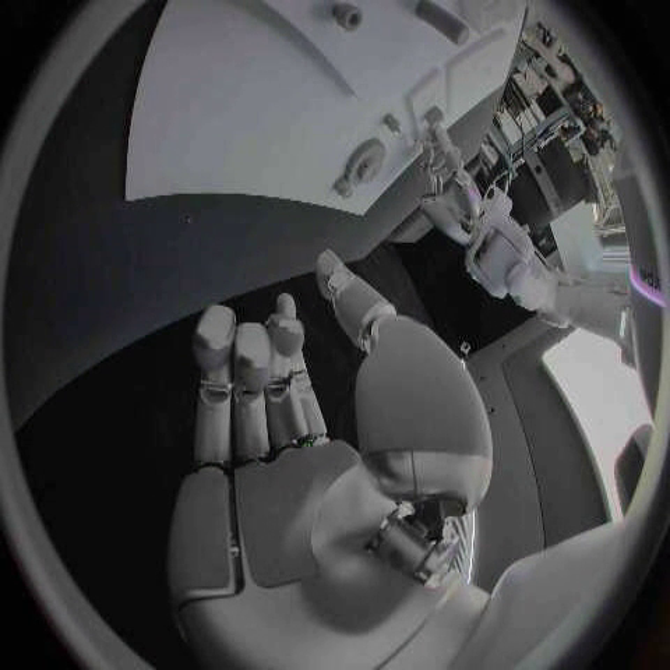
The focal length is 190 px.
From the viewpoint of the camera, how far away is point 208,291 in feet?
0.760

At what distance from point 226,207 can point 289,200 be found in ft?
0.260

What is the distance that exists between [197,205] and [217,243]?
56 millimetres

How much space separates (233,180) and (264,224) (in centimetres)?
8.5

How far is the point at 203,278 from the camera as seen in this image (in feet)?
0.661

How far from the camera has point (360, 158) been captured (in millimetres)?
180

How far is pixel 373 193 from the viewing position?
308 millimetres

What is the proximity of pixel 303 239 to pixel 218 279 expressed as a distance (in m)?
0.153

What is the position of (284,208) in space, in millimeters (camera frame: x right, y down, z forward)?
(-55, -121, 206)

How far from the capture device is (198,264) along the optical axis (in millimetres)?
176

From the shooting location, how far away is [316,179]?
189 millimetres

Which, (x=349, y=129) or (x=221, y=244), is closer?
(x=349, y=129)

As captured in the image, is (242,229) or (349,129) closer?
(349,129)

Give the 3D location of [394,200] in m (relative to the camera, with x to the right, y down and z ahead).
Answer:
(0.165, -0.273, 0.421)

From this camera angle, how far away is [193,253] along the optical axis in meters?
0.157

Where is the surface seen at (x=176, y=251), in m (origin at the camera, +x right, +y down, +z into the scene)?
(-0.144, -0.062, 0.138)

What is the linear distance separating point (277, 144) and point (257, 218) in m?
0.081

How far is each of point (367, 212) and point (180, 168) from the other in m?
0.388

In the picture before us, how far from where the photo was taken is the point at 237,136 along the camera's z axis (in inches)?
3.68

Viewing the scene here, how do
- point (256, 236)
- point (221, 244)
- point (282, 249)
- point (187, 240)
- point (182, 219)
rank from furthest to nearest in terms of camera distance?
point (282, 249) > point (256, 236) > point (221, 244) > point (187, 240) > point (182, 219)

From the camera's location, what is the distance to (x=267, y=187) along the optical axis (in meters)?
0.155

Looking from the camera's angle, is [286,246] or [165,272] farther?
[286,246]

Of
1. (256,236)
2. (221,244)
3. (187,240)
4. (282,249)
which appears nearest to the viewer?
(187,240)
